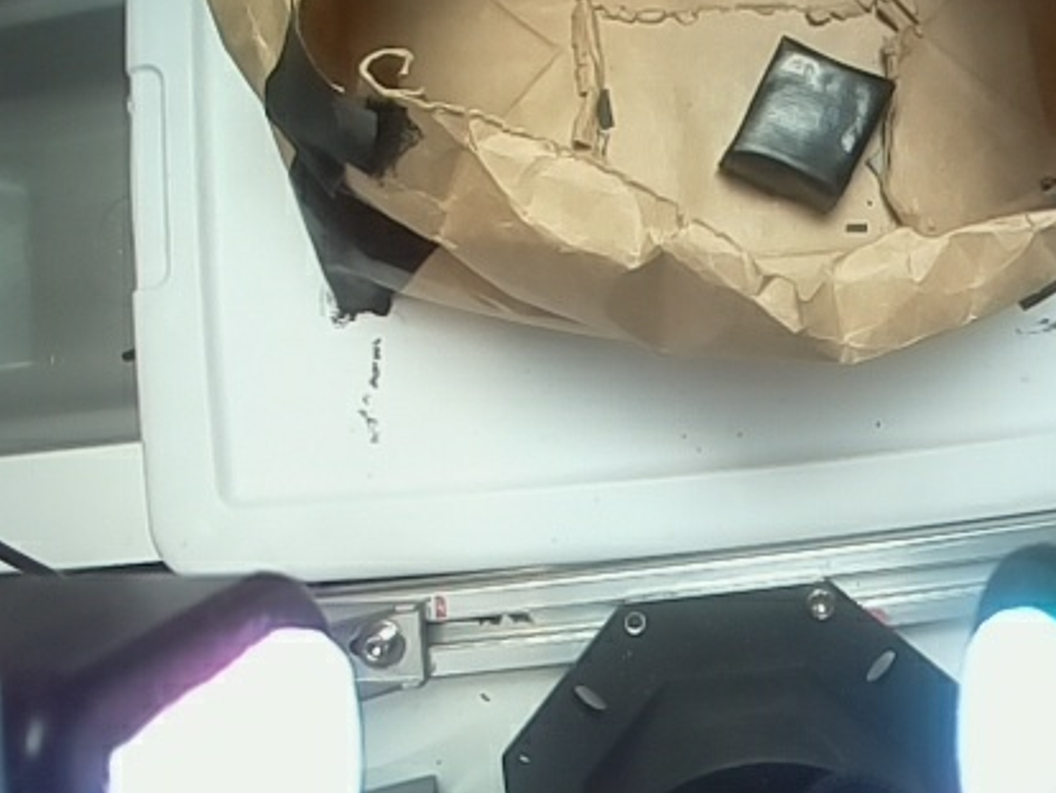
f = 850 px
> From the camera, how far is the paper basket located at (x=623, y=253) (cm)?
18.3
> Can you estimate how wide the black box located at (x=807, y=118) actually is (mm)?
41
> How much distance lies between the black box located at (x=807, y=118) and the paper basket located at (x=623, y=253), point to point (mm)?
124
